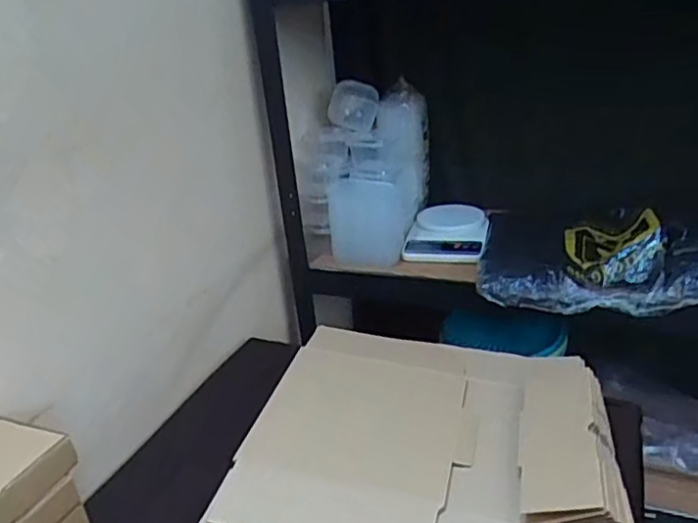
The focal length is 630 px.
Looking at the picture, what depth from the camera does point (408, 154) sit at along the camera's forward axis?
1071 millimetres

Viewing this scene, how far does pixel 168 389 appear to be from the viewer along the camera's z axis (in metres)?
0.813

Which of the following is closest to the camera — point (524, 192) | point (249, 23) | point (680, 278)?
point (680, 278)

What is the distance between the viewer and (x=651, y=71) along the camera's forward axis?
0.776 metres

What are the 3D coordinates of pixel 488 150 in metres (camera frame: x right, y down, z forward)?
(0.237, -0.189, 1.077)

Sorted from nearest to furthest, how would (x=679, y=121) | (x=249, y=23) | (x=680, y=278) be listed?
1. (x=680, y=278)
2. (x=249, y=23)
3. (x=679, y=121)

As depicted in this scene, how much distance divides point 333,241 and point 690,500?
68.4 centimetres

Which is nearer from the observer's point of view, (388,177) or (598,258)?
(598,258)

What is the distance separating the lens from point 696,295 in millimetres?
773

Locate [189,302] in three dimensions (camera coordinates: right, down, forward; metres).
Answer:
(-0.215, 0.055, 0.853)

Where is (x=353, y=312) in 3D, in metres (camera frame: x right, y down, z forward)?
(0.007, 0.086, 1.055)

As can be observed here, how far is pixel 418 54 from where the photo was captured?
83.2cm

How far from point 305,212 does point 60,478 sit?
57.3 centimetres

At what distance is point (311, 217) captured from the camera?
3.375ft

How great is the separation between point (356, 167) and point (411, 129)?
0.373 ft

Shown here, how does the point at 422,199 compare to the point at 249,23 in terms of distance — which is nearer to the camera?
the point at 249,23

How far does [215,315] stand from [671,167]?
32.93 inches

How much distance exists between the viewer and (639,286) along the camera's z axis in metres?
0.825

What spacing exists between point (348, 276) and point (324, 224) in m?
0.093

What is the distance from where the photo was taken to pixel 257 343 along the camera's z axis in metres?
0.995

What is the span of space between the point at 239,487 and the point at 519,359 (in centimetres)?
38.4

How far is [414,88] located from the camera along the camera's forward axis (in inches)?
39.86

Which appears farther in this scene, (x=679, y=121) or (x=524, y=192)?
(x=524, y=192)
